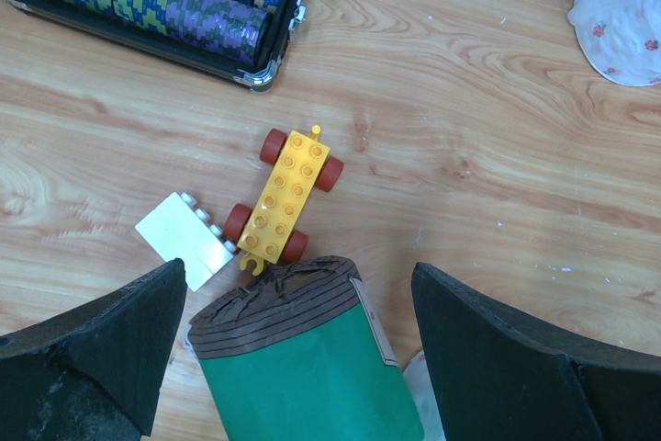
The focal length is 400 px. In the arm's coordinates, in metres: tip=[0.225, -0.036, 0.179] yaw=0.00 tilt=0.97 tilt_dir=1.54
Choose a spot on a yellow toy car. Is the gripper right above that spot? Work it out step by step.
Yellow toy car: at (284, 195)
Going straight down, the gripper lands at: (288, 262)
Error right in the image: about -0.004 m
Error up in the image: about 0.049 m
Image right, in the arm's axes = (cos(yaw), sin(yaw)) = (cos(0.00), sin(0.00)) = (1.000, 0.000)
Image up, in the arm's axes = (-sin(yaw), cos(yaw)) = (0.000, 1.000)
Move = error right * image right + error up * image up = -0.004 * (1.000, 0.000) + 0.049 * (0.000, 1.000) = (-0.004, 0.049) m
Target = tip + move = (0.225, -0.036) + (-0.004, 0.049) = (0.221, 0.013) m
Distance to move = sqrt((-0.004)^2 + 0.049^2) = 0.049 m
Lined up (within 0.02 m)? 0.049 >= 0.02, so no
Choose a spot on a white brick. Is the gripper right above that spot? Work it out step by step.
White brick: at (182, 241)
Going straight down, the gripper lands at: (288, 262)
Error right in the image: about -0.076 m
Error up in the image: about 0.014 m
Image right, in the arm's axes = (cos(yaw), sin(yaw)) = (cos(0.00), sin(0.00)) = (1.000, 0.000)
Image up, in the arm's axes = (-sin(yaw), cos(yaw)) = (0.000, 1.000)
Move = error right * image right + error up * image up = -0.076 * (1.000, 0.000) + 0.014 * (0.000, 1.000) = (-0.076, 0.014) m
Target = tip + move = (0.225, -0.036) + (-0.076, 0.014) = (0.149, -0.022) m
Distance to move = sqrt((-0.076)^2 + 0.014^2) = 0.077 m
Lined up (within 0.02 m)? 0.077 >= 0.02, so no
